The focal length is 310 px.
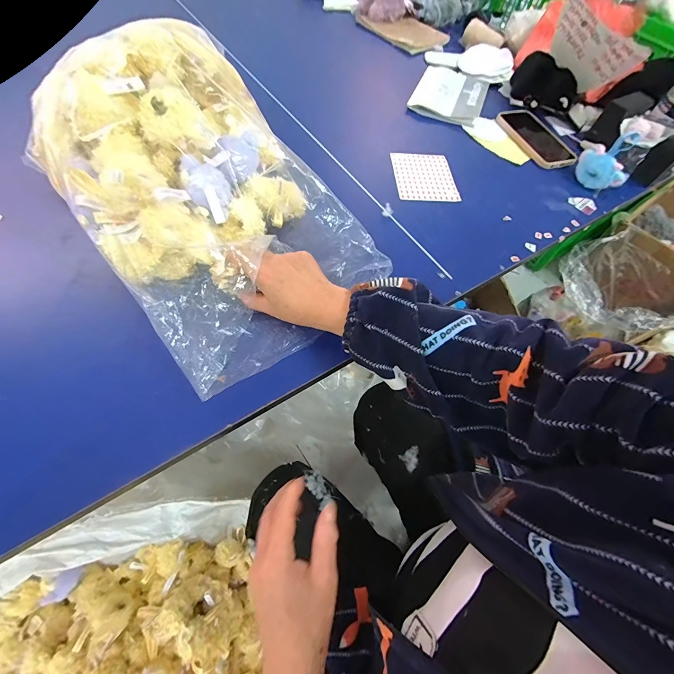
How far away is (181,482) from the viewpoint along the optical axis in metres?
0.626

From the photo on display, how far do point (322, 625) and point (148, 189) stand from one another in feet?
1.300

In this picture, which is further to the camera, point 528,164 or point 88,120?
point 528,164

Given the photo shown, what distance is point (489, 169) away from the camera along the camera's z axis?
0.539m

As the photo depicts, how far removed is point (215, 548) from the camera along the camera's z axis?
0.656 metres

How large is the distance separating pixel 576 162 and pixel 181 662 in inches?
42.98

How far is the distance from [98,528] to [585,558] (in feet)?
2.164

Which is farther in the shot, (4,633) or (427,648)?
(4,633)

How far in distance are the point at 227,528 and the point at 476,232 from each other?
0.738 metres

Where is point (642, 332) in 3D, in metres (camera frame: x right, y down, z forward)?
(0.674, -0.011, 0.692)

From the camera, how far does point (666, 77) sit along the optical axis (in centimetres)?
65.4

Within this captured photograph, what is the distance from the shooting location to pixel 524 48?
686mm

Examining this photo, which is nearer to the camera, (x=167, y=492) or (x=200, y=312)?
(x=200, y=312)

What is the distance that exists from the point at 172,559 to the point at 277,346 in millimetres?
519

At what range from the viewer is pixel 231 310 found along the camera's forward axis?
0.367 metres

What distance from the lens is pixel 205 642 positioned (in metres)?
0.527

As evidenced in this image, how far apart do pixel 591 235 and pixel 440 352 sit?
108.9cm

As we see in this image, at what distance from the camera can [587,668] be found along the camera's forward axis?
0.168 meters

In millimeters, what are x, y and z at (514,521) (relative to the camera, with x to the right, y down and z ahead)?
(139, 143, 245)

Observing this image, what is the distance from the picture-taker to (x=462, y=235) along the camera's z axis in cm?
46.4

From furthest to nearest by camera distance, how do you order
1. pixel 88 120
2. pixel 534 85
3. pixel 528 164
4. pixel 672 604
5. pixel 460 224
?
pixel 534 85, pixel 528 164, pixel 460 224, pixel 88 120, pixel 672 604

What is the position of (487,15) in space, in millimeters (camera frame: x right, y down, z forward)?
(387, -827, 809)

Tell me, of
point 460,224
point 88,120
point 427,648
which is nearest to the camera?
point 427,648
